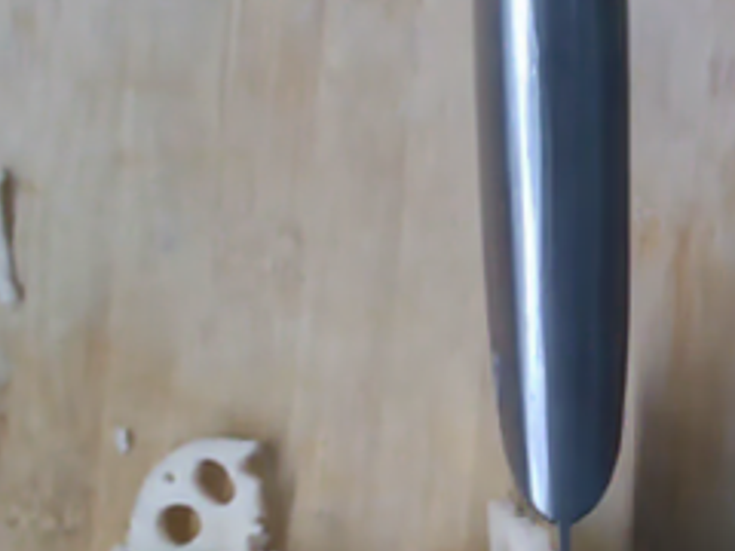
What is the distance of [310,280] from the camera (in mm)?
296

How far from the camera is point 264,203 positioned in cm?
29.7

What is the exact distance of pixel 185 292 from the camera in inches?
11.85

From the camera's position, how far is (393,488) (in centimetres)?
29.5

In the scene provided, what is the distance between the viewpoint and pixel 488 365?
29.0 centimetres

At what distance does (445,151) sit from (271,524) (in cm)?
8.8

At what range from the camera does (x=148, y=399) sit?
11.95 inches

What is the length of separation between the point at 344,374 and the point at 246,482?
0.099 ft

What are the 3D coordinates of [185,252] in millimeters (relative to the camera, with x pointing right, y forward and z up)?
(-38, 300, 5)

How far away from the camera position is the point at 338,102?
293 millimetres

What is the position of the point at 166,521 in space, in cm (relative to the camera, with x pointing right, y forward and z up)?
(-4.2, 30.2, -5.2)

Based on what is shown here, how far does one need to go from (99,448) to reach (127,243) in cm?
4.4

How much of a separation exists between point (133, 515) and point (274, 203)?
7.2 cm

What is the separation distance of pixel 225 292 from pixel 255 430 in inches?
1.17

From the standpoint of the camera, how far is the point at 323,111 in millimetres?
294

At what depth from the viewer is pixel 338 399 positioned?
296 millimetres

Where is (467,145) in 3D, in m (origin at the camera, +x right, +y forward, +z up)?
(0.020, 0.288, 0.027)

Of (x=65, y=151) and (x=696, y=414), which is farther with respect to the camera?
(x=65, y=151)

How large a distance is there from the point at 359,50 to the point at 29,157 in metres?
0.073
